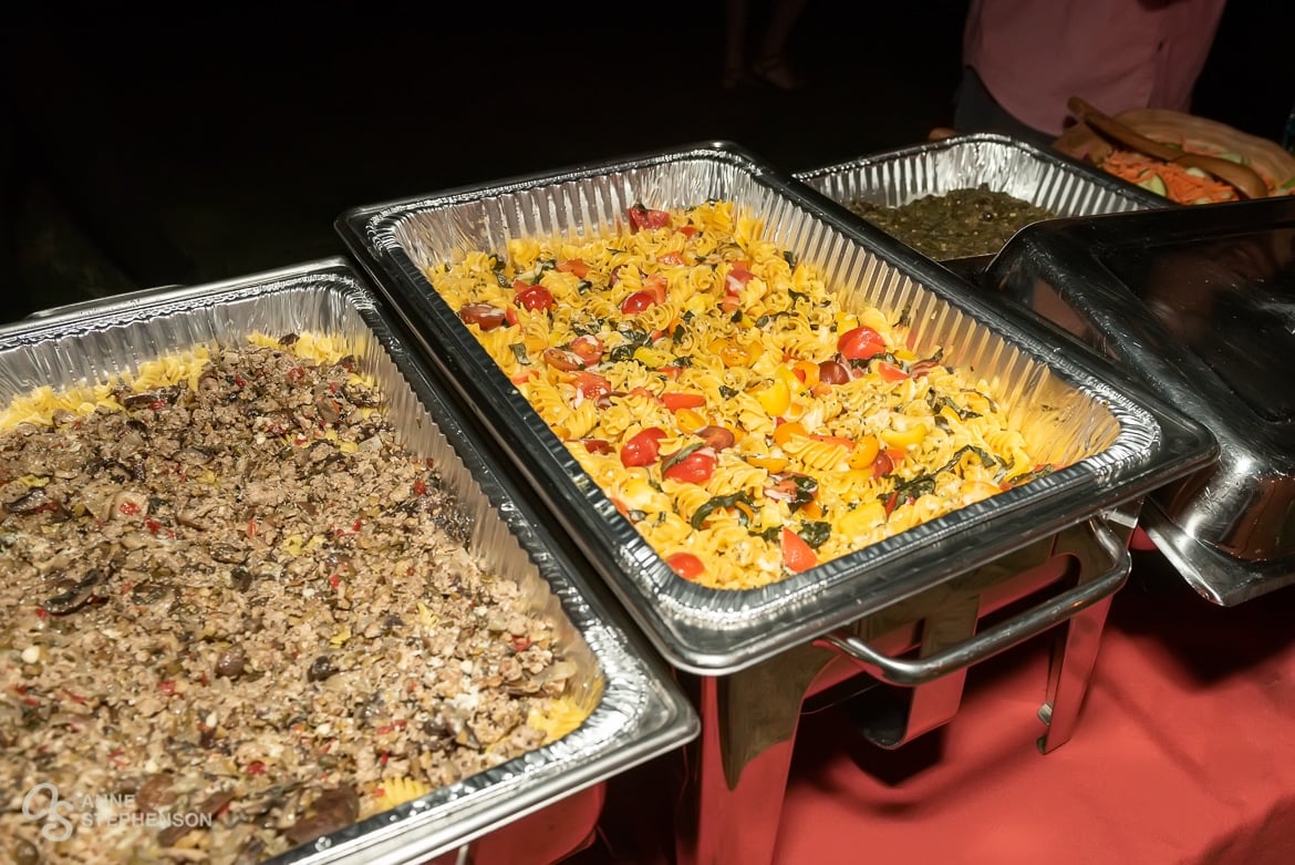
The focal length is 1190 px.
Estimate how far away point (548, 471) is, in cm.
69.2
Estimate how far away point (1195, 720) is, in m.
0.818
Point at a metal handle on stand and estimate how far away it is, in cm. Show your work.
Position in the image: (993, 635)
Endpoints: (867, 671), (1128, 573)
Size in pixels = √((1128 - 867)² + (671 - 573)²) = 279 px
Real size ≈ 15.4 cm
Depth = focal length · real size / size in pixels = 1190 · 15.4 / 279 = 65.7 cm
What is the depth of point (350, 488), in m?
0.781
